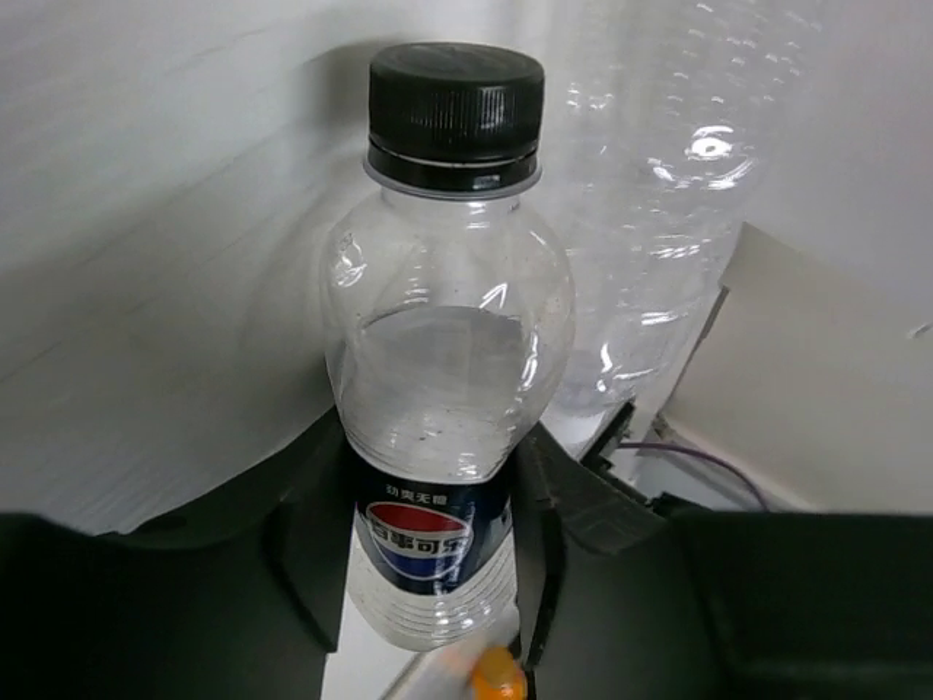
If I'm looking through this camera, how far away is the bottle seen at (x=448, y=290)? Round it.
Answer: 0.10 metres
